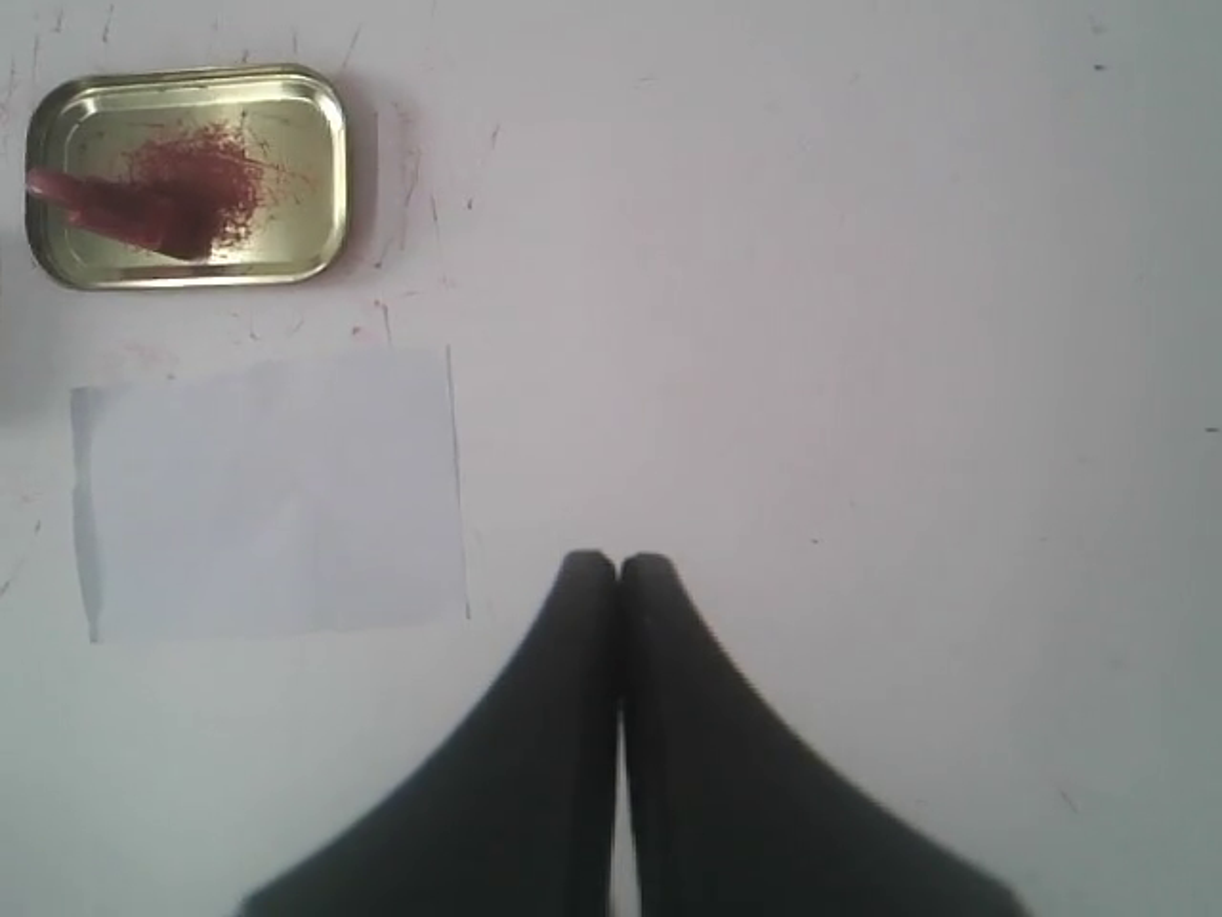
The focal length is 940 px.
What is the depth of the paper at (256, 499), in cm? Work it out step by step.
Physical size: about 15.7 cm
Edge pixels: (76, 515), (456, 482)
Apparent size = sqrt((456 - 76)^2 + (515 - 482)^2) = 381 px
Depth = focal length * physical size / apparent size = 940 * 15.7 / 381 = 38.7 cm
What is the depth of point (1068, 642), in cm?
33.1
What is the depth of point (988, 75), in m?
0.351
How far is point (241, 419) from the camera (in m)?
0.378
